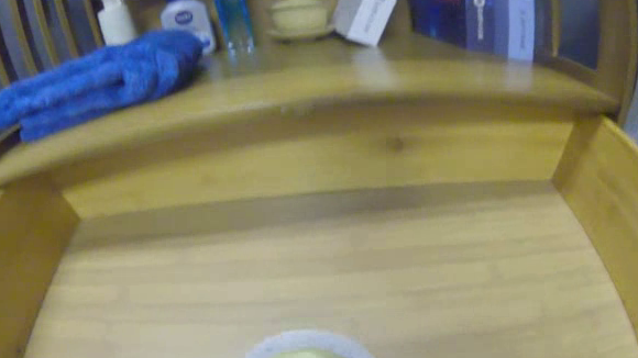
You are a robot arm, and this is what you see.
How far into the scene is the cream lidded cup at (298, 13), counting from the camera in centimetres? Return JSON.
Answer: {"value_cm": 39.0}
Estimate the distance that separates the cream lidded cup at (298, 13) and pixel (385, 269). I need it in centimetres. Return JSON.
Answer: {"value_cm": 34.2}
Pixel (462, 6) — depth in centimetres? Return JSON.
Answer: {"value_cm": 32.7}
In this image, which is closer: pixel (102, 347) or pixel (548, 203)? Return JSON.
Answer: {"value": "pixel (102, 347)"}
Depth reading at pixel (385, 269) in centimetres? Return JSON.
Answer: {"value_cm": 25.4}
What's the camera's distance to pixel (153, 260) in centimetres? Return JSON.
Answer: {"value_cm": 27.8}
From where this photo was taken, how far away is pixel (208, 110) in centimetres? Return JSON.
Answer: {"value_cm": 22.6}
Find the depth of pixel (33, 92). I need it in centimetres. Return JSON.
Answer: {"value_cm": 22.7}
